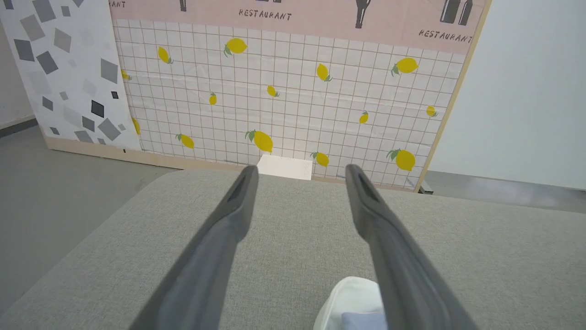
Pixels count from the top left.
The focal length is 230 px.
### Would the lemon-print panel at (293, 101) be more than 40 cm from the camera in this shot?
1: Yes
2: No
1: Yes

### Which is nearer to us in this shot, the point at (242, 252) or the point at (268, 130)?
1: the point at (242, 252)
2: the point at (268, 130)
1: the point at (242, 252)

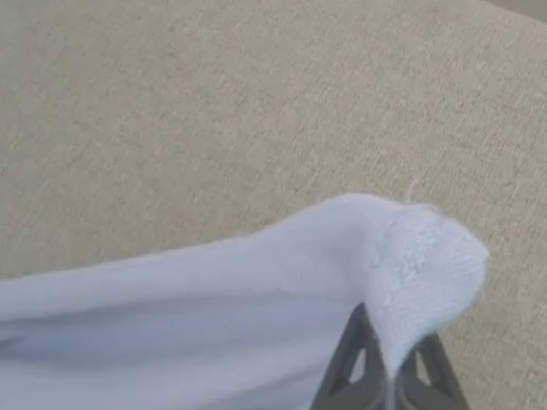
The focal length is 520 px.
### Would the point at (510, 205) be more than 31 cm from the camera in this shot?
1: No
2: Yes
1: No

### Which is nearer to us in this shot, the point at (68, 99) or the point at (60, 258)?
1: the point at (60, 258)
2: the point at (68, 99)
1: the point at (60, 258)

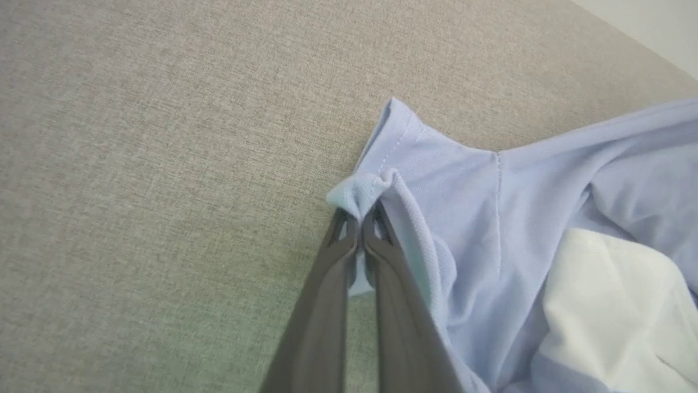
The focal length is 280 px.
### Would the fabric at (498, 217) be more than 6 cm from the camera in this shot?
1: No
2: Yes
2: Yes

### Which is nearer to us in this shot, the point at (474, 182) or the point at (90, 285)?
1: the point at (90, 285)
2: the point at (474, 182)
1: the point at (90, 285)

